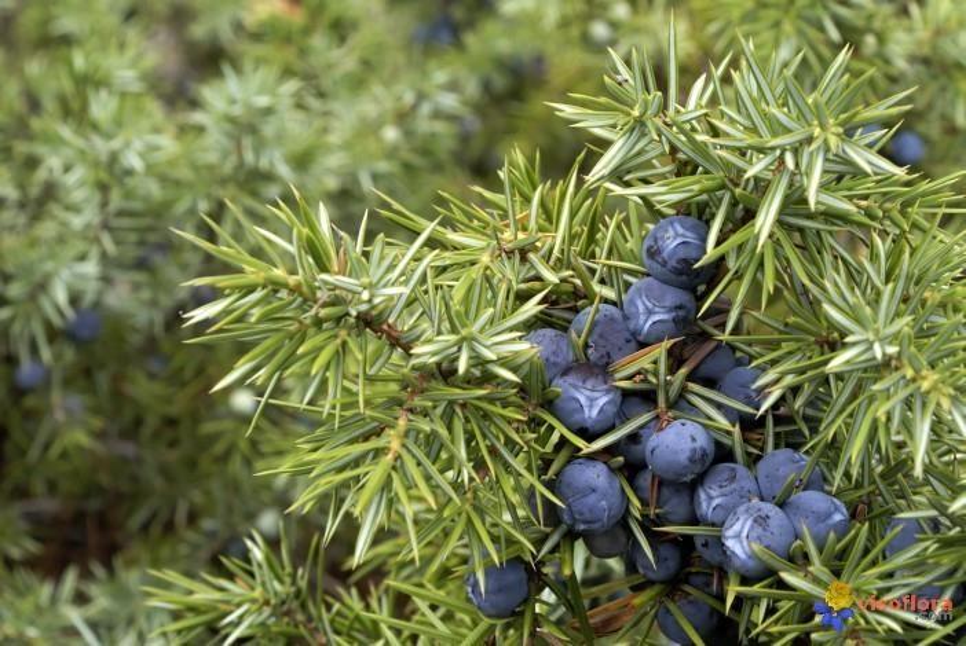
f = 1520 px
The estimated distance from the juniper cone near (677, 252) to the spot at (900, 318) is 0.9 inches.
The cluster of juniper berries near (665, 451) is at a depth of 6.2 inches.
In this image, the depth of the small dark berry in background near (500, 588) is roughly 6.7 inches.
